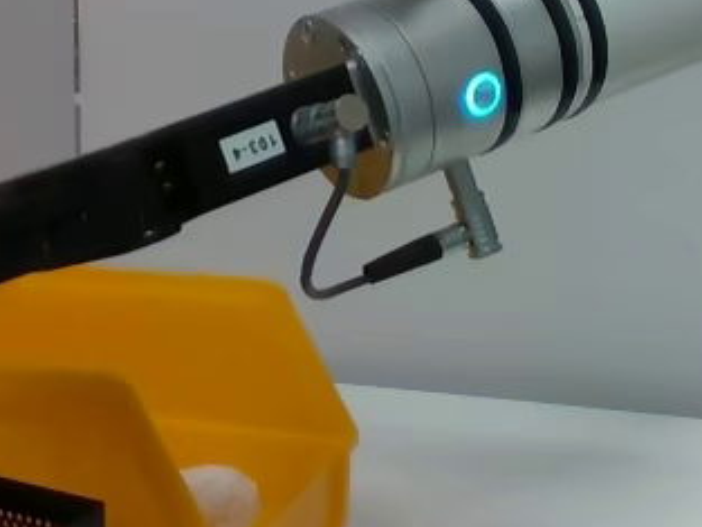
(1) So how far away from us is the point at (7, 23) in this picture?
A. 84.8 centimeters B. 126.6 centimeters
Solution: A. 84.8 centimeters
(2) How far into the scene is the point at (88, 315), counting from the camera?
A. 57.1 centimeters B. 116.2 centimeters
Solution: A. 57.1 centimeters
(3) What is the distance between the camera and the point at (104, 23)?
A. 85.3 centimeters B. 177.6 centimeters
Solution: A. 85.3 centimeters
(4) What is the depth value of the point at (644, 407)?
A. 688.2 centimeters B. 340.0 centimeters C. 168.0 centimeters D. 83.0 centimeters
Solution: D. 83.0 centimeters
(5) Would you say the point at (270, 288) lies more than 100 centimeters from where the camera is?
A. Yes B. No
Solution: B. No
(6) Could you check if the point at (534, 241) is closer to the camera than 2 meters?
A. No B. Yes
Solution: B. Yes
